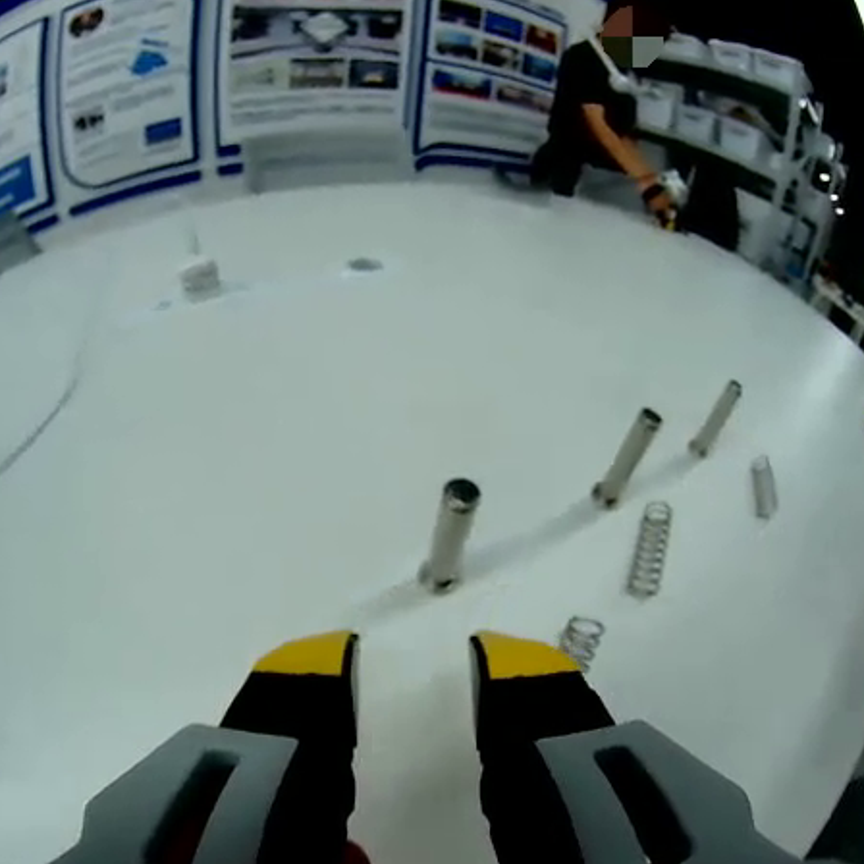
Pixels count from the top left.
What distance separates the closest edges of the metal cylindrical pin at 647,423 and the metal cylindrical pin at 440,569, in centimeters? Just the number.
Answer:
8.8
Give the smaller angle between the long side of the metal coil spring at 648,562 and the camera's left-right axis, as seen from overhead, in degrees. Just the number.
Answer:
62
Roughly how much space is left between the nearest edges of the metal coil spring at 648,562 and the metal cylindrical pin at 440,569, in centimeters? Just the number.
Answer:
8.0
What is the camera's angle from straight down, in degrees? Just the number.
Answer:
48
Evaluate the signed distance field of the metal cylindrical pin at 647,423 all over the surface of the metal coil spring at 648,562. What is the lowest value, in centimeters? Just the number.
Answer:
1.6
